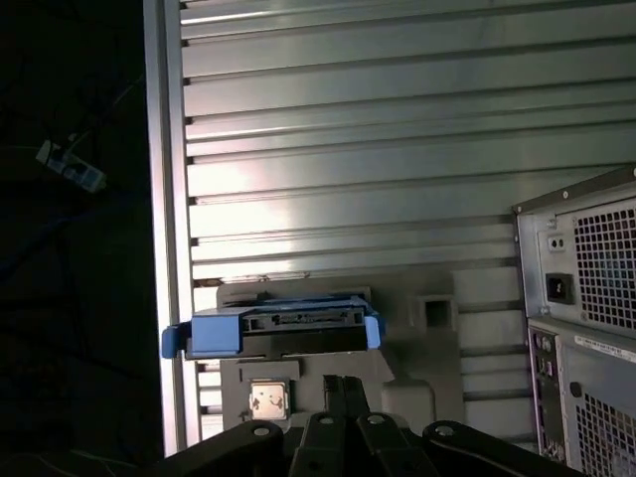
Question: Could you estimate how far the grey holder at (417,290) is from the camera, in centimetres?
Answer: approx. 36.0cm

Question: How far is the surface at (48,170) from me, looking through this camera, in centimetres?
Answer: approx. 124.5cm

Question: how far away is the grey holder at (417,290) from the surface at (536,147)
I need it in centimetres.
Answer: approx. 17.5cm

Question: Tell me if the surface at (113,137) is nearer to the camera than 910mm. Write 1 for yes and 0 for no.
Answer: 0

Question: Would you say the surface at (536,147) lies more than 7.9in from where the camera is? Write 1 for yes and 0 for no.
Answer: 1

